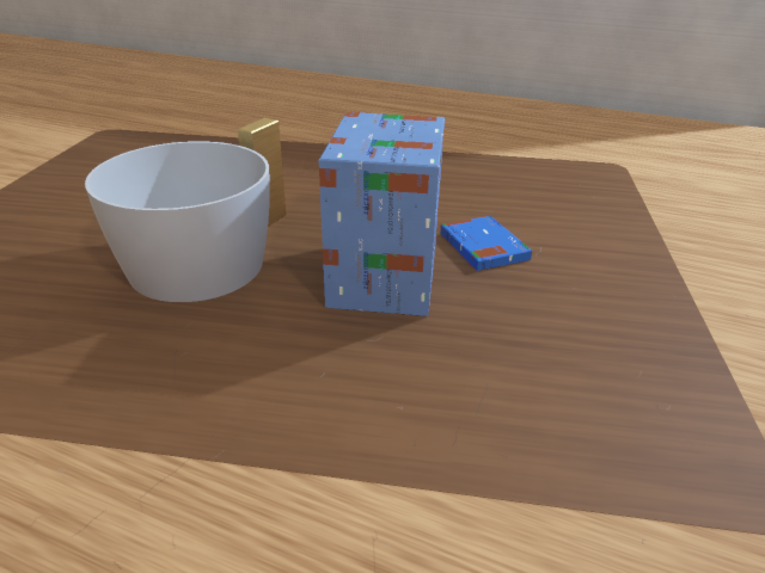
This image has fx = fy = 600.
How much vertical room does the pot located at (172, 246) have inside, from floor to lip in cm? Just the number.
6.2
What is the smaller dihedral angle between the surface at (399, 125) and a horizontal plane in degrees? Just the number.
0
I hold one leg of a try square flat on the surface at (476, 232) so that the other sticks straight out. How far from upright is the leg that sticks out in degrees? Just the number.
0
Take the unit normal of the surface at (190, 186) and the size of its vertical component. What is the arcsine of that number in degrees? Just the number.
8
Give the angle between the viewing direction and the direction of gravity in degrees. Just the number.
57
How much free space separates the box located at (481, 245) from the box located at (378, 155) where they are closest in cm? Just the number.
1.4
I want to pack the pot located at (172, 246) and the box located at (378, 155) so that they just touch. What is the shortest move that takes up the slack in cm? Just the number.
4.4
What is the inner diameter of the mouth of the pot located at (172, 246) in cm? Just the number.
10.8
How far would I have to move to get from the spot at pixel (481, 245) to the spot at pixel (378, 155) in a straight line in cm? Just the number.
13.4
